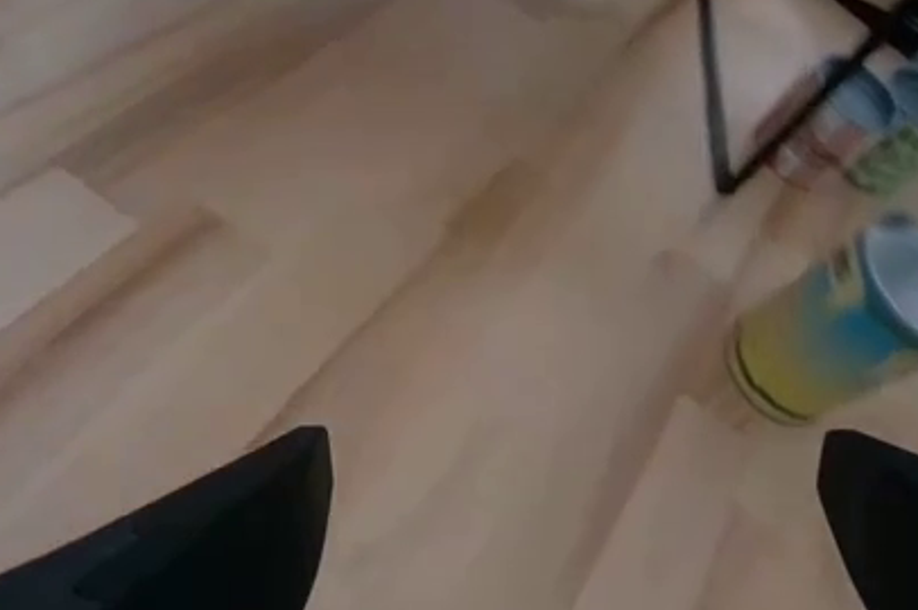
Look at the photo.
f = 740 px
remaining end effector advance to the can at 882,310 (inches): 7.5
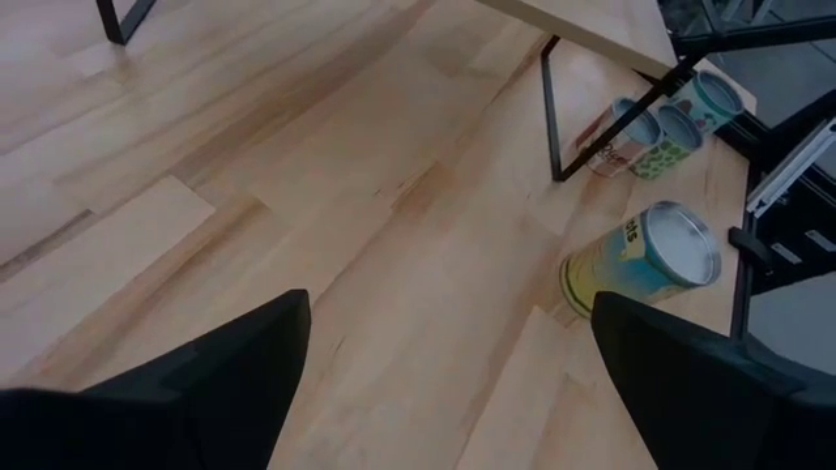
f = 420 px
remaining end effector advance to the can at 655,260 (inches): 6.8
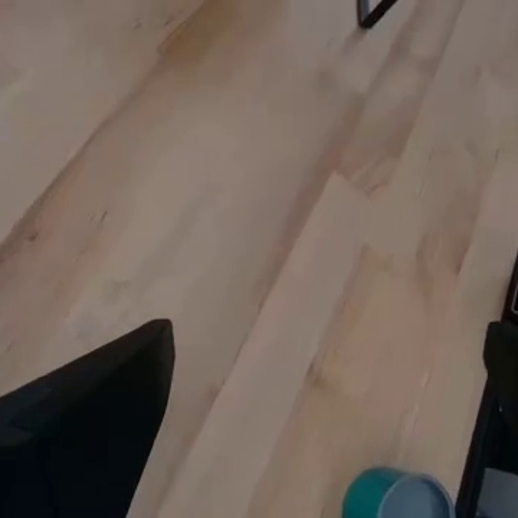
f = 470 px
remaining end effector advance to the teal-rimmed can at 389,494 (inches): 4.5
